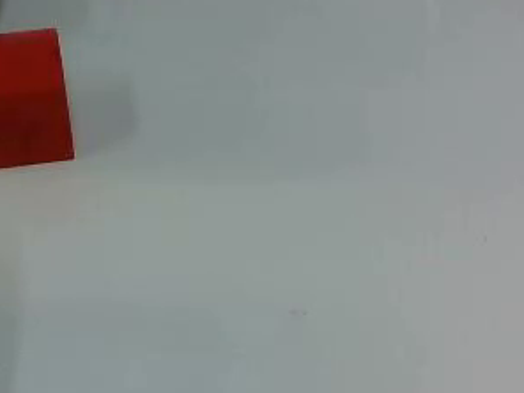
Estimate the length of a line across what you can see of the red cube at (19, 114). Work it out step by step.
True span ≈ 6.5 cm
Edges: (9, 34), (25, 163)
Apparent span = √((25 - 9)² + (163 - 34)²) = 130 px
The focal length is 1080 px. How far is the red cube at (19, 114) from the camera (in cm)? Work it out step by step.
Depth = focal length × true span / apparent span = 1080 × 6.5 / 130 = 54.0 cm
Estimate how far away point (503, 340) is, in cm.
47.2
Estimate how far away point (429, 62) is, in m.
0.595
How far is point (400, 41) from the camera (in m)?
0.608
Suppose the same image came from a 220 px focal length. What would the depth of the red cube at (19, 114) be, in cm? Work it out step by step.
Depth = focal length × true span / apparent span = 220 × 6.5 / 130 = 11.0 cm
